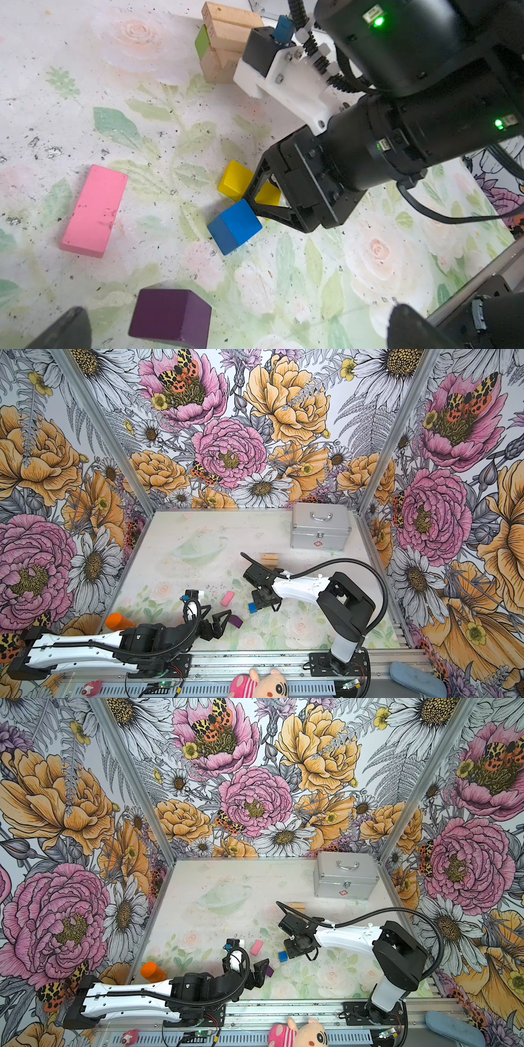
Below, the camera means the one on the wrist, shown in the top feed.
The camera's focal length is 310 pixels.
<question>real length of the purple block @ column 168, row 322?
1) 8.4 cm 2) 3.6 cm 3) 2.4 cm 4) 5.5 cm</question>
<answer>4</answer>
